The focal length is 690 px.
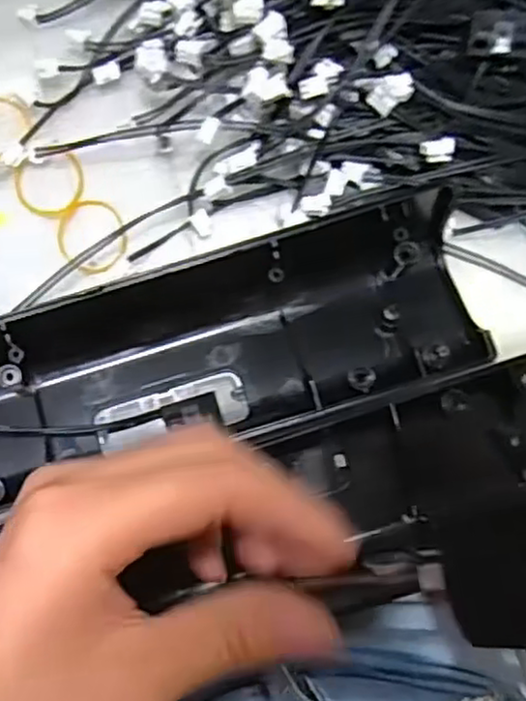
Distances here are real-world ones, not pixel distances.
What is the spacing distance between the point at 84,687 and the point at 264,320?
166 mm

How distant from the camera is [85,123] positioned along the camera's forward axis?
0.971 ft

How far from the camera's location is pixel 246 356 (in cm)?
28.1

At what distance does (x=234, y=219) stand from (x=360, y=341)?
2.82 inches

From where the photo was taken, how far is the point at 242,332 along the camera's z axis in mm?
283

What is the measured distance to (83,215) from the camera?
29.2 cm

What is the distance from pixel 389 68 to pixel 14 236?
16.0cm

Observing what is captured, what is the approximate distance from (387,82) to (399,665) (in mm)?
372

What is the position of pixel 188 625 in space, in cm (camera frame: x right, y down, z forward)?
(-1.9, 6.9, 16.4)

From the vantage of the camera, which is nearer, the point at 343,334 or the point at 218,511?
the point at 218,511

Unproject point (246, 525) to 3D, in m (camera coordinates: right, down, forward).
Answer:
(-0.004, 0.044, 0.170)

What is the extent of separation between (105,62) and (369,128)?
0.368ft

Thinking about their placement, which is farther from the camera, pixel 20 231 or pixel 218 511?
pixel 20 231

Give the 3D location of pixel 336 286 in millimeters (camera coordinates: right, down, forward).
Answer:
(29, -25, 296)

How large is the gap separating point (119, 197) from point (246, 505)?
16.9 cm

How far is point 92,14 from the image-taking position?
306 millimetres

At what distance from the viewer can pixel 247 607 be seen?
0.167 meters

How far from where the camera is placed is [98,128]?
29.7 cm

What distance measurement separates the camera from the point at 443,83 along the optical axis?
0.945 feet

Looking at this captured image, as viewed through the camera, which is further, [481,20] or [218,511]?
[481,20]

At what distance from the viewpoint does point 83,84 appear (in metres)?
0.300
